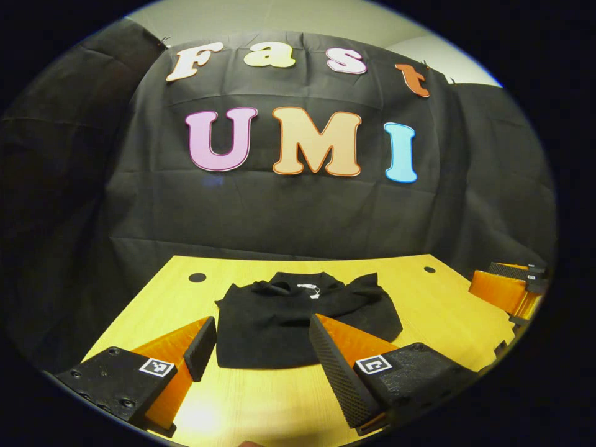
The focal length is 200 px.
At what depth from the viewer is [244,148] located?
678mm

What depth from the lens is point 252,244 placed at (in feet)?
2.563

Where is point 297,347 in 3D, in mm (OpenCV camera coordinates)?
(10, 242, 276)

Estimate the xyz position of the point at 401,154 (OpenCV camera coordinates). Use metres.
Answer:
(0.471, -0.335, 0.734)

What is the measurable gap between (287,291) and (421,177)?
81.4 cm

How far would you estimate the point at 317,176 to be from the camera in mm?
731

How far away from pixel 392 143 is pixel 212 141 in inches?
29.49

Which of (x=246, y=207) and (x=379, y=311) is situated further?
(x=246, y=207)

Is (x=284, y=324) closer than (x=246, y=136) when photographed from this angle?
Yes

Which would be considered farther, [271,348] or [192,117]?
[192,117]

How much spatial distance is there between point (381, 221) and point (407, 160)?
338mm

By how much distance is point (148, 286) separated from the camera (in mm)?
380

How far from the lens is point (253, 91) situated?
60.8 centimetres

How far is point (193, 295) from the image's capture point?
0.399m

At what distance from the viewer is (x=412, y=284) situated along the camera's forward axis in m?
0.507

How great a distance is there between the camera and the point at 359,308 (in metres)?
0.381

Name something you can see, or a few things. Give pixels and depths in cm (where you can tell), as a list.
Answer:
- black garment (299, 316): 34.0 cm
- yellow wooden table (423, 310)

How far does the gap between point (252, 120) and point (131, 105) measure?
24.86 inches
